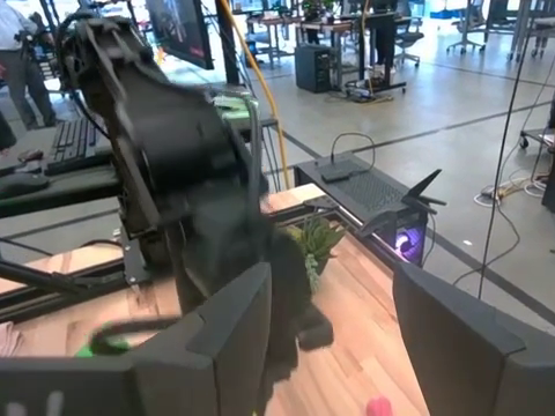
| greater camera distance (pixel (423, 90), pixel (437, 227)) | pixel (423, 90) |
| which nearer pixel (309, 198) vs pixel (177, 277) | pixel (177, 277) |
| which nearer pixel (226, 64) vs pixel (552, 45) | pixel (226, 64) |
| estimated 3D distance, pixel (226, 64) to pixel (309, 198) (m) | 0.63 |
